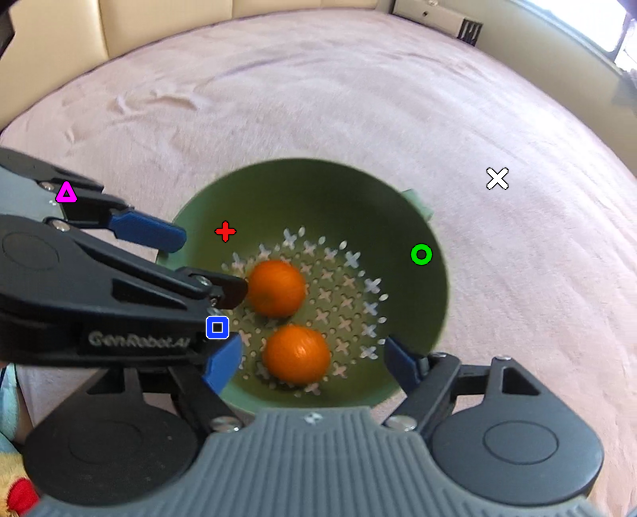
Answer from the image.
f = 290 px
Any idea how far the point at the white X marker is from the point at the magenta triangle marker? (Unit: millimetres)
My estimate is 494 millimeters.
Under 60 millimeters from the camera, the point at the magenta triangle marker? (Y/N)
N.
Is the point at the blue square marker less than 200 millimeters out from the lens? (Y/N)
Y.
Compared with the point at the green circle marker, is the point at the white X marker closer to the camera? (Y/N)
N.
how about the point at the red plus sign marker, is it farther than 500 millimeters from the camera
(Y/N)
N.
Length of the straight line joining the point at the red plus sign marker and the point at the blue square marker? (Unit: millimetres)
164 millimeters
